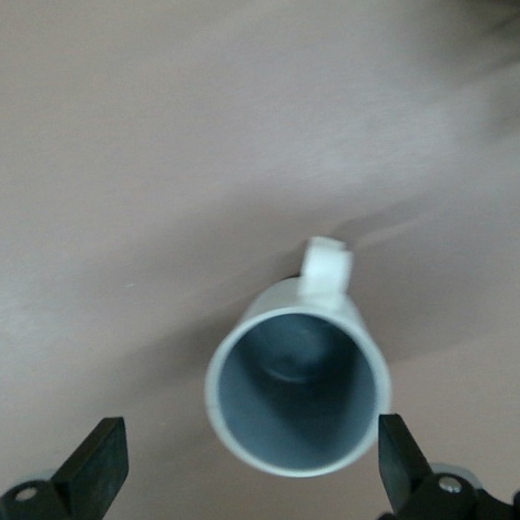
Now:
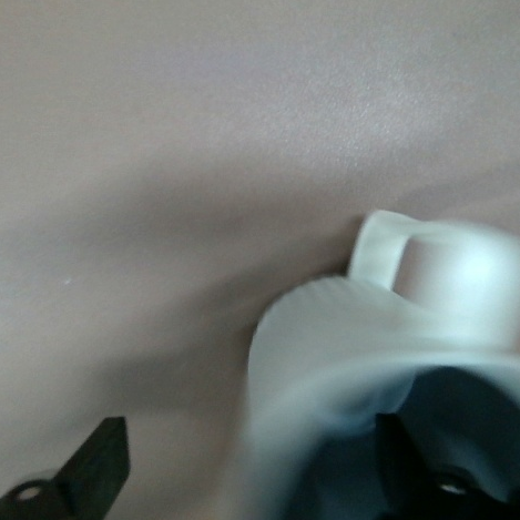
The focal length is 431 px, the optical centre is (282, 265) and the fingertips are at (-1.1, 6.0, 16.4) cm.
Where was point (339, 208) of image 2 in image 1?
[296, 236]
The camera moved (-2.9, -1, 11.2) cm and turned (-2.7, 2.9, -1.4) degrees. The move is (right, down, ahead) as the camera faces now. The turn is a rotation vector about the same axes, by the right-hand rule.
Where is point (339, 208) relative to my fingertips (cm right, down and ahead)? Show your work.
In image 1: (296, 236)
Lens distortion: small
With the camera's turn undone = (296, 236) rotated by (2.7, -2.9, 1.4) degrees = (275, 216)
Disparity in x = 275 − 339 = -64 px
Pixels from centre = 275 − 282 = -7 px
Depth = (focal length × move right − pixels from centre × move ahead) / disparity = (431 × (-2.9) − (-7) × 11.2) / (-64) = (-1249.9 − (-78.4)) / (-64) = -1171.5 / (-64) = 18.3 cm
Right of the camera = (x − centre x) × depth / focal length = (339 − 282) × 18.3 / 431 = 2.4 cm
Down from the camera = (y − centre y) × depth / focal length = (208 − 265) × 18.3 / 431 = -2.4 cm
From the fingertips = (right, down, depth) − fingertips = (2.4, -2.4, 18.3) − (-1.1, 6.0, 16.4) = (3.5, -8.4, 1.9) cm
Would closing now pinch that exact spot? no
